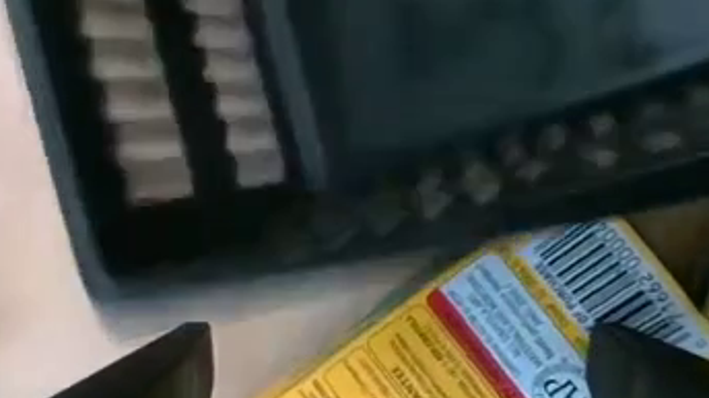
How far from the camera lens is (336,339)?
0.139 m

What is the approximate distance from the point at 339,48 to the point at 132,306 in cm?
6.5

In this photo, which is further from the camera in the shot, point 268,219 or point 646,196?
point 268,219

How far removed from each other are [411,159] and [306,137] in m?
0.024

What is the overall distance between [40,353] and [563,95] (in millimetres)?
149

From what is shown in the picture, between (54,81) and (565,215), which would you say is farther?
(54,81)

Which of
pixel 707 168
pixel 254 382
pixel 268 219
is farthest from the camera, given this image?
pixel 254 382

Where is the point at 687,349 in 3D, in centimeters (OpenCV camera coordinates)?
(5.1, 2.3, 10.3)

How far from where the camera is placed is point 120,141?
0.357 feet

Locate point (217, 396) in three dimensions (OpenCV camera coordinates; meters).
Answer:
(-0.032, 0.046, 0.155)

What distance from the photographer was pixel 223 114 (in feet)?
0.419

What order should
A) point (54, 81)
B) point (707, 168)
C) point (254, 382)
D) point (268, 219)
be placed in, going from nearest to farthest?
point (707, 168), point (54, 81), point (268, 219), point (254, 382)

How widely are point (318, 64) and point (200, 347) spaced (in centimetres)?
6.4

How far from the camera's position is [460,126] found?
124mm

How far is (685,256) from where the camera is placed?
111mm

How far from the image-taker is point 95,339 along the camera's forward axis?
6.68 inches

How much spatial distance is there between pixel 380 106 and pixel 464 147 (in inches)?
0.76

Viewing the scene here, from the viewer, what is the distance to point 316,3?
0.136 m

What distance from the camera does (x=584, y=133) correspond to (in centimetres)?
10.7

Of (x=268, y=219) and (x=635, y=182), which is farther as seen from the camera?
(x=268, y=219)

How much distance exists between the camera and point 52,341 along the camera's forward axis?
176mm

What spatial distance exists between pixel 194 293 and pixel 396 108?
0.053 m

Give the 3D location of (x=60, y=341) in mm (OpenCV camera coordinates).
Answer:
(-78, 38, 175)
